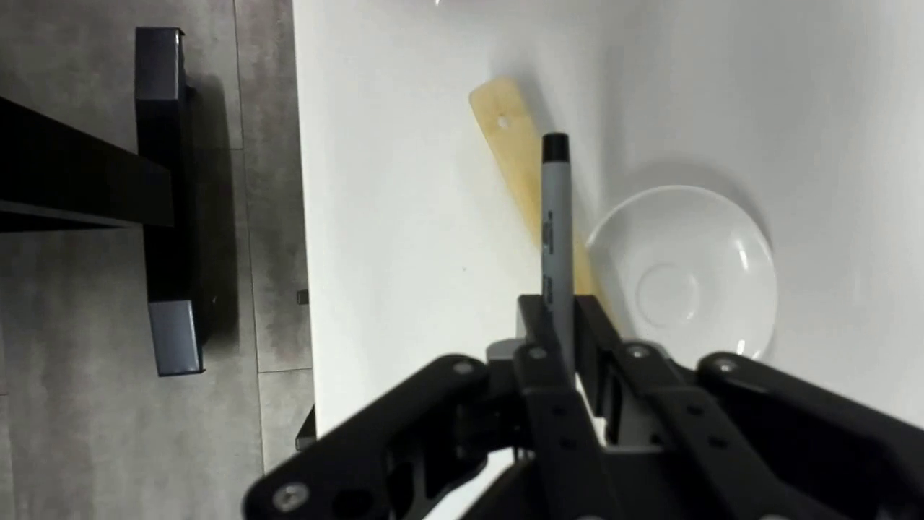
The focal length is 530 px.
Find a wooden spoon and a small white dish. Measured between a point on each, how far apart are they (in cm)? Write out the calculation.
Wooden spoon: at (504, 137), depth ≈ 25.4 cm
Small white dish: at (667, 296), depth ≈ 29.6 cm
Offset in the image plane ≈ 12.3 cm
Depth offset = 29.6 - 25.4 = 4.2 cm
Total distance = √(offset in the image plane² + depth offset²) = √(12.3² + 4.2²) = 13.0 cm
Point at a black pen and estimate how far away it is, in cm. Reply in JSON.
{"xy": [556, 224], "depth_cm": 16.5}
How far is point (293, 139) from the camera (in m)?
1.05
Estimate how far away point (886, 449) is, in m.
0.09
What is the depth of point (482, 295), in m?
0.28
